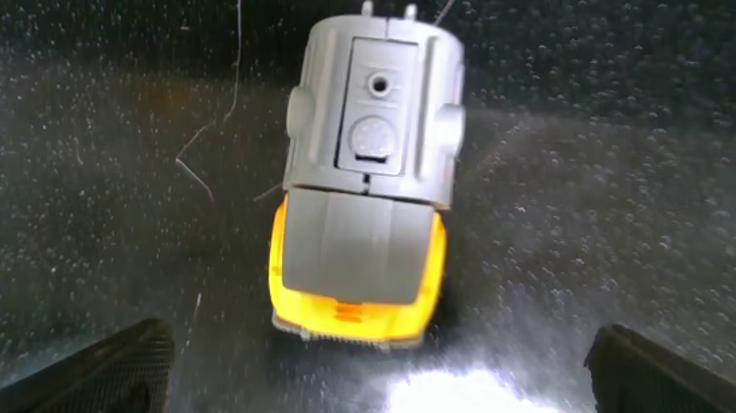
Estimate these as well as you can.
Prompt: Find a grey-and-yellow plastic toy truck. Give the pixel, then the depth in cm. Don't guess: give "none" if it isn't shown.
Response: (363, 177), 11 cm

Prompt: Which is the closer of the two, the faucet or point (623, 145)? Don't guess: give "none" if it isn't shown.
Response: none

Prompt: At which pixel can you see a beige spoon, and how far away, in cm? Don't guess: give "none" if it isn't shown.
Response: none

